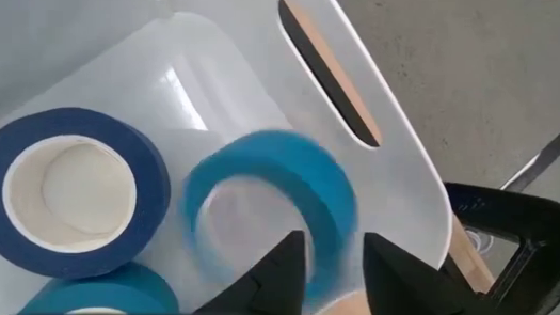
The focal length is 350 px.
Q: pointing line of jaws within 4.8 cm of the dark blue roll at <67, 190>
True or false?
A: false
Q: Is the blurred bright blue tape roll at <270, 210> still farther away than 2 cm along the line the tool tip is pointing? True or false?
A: true
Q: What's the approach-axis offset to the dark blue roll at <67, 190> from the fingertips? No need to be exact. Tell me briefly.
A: 4 cm.
